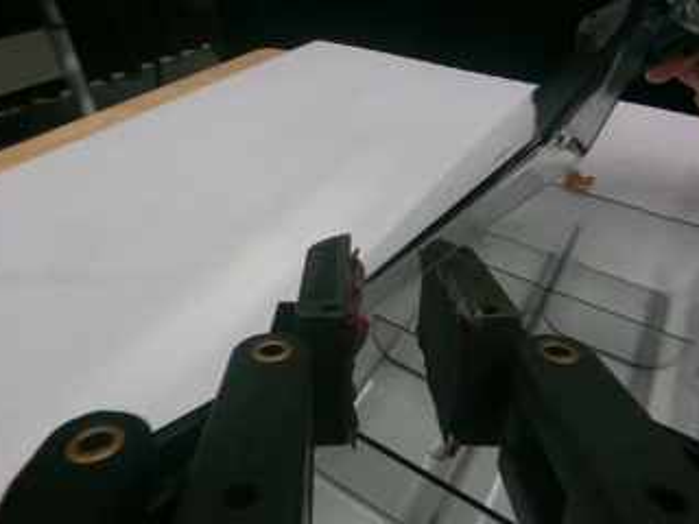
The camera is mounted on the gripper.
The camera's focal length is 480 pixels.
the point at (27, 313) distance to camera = 0.245 meters
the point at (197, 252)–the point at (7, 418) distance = 0.124 meters
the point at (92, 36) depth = 1.815 meters
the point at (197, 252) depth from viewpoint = 0.282 meters
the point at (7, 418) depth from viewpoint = 0.199 meters
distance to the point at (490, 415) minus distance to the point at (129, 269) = -0.192 meters
